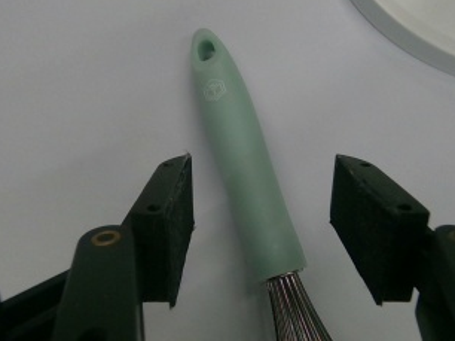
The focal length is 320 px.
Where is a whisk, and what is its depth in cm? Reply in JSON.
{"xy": [274, 250], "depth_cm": 11.9}
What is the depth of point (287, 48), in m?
0.178
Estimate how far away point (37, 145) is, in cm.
15.7
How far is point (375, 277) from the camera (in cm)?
7.8
